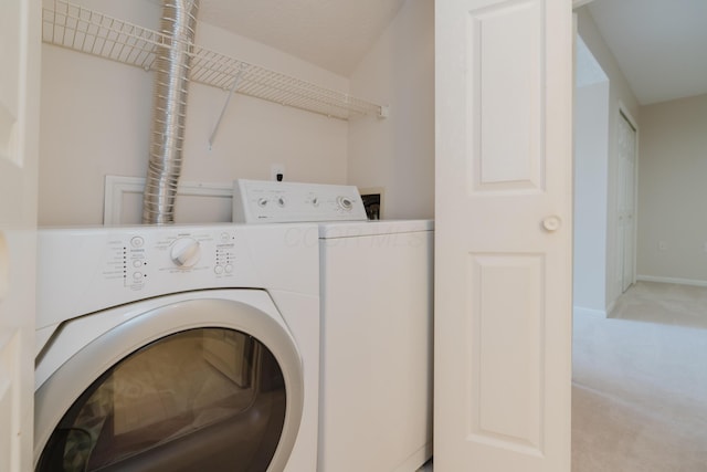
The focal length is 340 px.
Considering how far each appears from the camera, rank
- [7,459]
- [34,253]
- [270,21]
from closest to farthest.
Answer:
[7,459], [34,253], [270,21]

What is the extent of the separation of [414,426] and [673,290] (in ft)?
15.2

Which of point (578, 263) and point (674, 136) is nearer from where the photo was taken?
point (578, 263)

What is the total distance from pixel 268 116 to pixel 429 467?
1.68 metres

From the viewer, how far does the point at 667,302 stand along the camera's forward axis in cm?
357

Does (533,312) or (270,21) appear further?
(270,21)

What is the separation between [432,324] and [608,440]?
934 mm

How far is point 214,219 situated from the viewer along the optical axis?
1.45m

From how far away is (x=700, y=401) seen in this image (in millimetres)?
1700

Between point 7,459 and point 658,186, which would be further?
point 658,186

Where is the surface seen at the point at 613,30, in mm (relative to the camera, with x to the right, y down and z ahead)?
(2195, -1733, 2848)

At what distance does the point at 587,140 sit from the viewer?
3.15m

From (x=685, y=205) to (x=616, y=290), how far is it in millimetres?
1951

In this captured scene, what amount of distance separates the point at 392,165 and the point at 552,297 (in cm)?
104

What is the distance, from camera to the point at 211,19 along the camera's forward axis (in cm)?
139

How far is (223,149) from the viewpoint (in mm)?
1483

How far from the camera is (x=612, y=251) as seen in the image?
3275 millimetres

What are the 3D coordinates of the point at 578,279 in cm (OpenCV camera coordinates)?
(214, 41, 321)

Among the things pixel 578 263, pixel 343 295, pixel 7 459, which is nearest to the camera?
pixel 7 459

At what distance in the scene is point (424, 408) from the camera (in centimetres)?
130

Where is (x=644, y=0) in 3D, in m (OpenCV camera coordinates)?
(2.16, -1.75, 2.51)

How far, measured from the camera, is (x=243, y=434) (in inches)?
32.1

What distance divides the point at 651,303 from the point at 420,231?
147 inches
